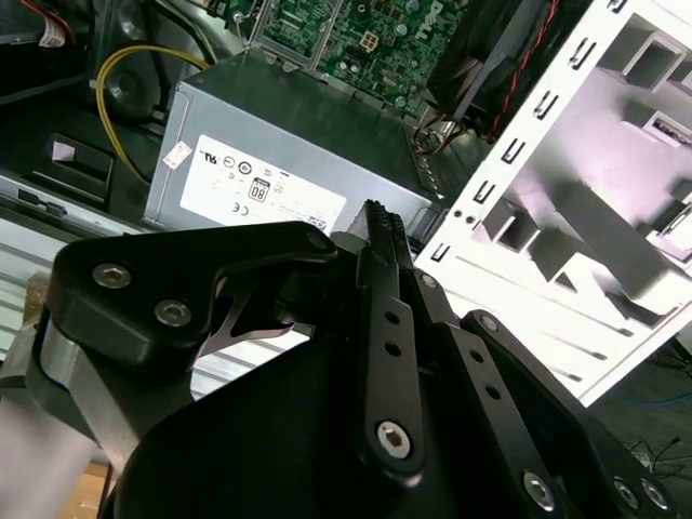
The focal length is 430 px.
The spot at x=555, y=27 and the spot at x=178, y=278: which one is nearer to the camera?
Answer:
the spot at x=178, y=278
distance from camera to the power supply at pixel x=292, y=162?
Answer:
about 21.1 centimetres
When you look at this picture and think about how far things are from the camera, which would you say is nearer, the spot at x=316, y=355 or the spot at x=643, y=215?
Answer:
the spot at x=316, y=355
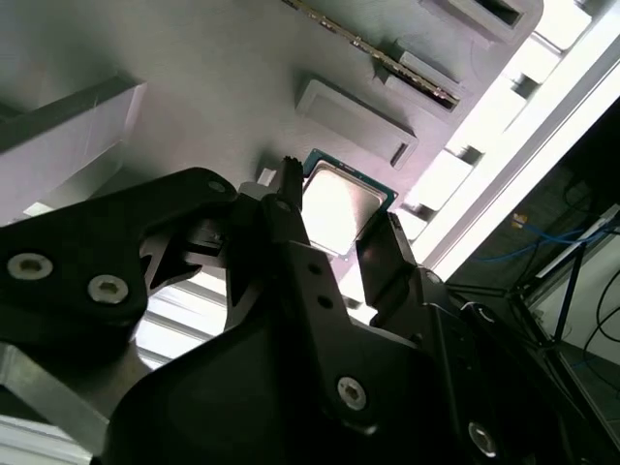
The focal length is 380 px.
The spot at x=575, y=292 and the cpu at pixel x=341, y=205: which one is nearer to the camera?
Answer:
the cpu at pixel x=341, y=205
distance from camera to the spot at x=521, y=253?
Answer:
about 124.3 centimetres
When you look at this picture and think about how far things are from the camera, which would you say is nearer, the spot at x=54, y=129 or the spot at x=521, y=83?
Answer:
the spot at x=54, y=129
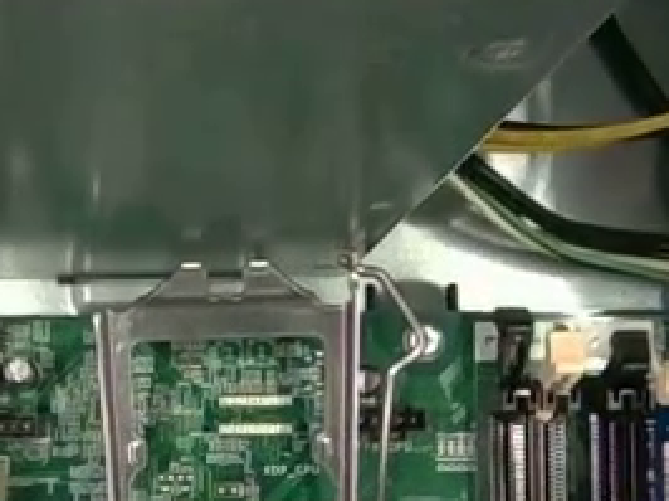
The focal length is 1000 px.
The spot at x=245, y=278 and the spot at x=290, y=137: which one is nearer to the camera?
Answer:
the spot at x=290, y=137
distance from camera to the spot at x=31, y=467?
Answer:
about 19.5 centimetres
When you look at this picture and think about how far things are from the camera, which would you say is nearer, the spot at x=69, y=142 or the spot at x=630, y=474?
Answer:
the spot at x=69, y=142
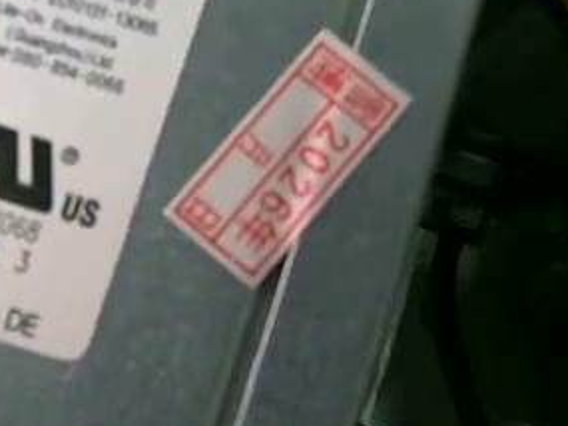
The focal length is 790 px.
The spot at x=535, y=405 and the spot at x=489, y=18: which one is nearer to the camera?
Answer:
the spot at x=489, y=18
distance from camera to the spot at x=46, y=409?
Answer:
about 4.2 centimetres
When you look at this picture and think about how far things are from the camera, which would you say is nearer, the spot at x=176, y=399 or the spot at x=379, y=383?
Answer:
the spot at x=176, y=399
